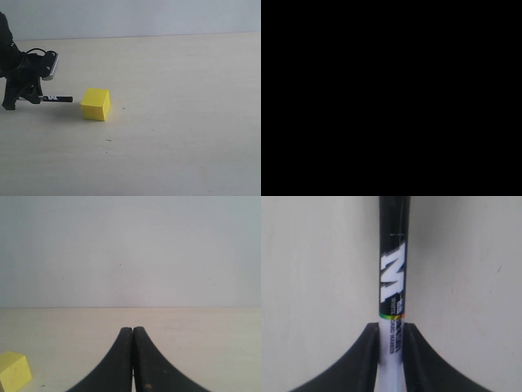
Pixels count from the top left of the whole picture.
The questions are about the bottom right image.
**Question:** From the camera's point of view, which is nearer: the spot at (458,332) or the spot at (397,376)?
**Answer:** the spot at (397,376)

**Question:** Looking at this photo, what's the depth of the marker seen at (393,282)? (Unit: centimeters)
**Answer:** 9.6 centimeters

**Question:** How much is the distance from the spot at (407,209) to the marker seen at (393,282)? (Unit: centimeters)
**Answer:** 3.3 centimeters

